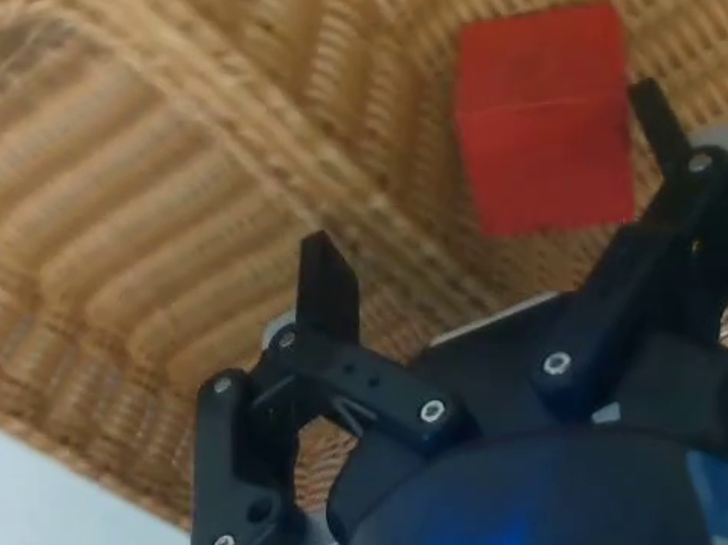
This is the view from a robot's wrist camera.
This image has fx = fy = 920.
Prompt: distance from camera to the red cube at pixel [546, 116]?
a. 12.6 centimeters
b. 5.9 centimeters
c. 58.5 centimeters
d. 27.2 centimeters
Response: d.

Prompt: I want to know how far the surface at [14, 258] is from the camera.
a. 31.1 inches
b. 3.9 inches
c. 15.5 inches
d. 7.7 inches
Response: c.

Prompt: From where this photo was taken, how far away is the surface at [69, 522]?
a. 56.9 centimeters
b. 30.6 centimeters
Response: a.

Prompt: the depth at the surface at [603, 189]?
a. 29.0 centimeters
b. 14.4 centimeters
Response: a.

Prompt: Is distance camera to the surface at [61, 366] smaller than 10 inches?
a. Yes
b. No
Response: b.

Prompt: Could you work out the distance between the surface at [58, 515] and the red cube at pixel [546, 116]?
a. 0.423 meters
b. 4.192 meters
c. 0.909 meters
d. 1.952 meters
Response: a.

